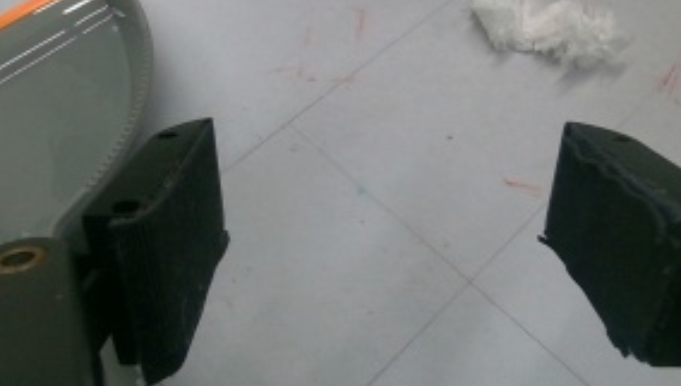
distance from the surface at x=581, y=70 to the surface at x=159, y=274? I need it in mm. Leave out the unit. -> 191
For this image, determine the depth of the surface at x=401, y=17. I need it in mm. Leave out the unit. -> 232
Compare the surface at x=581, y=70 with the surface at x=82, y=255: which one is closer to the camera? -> surface at x=82, y=255
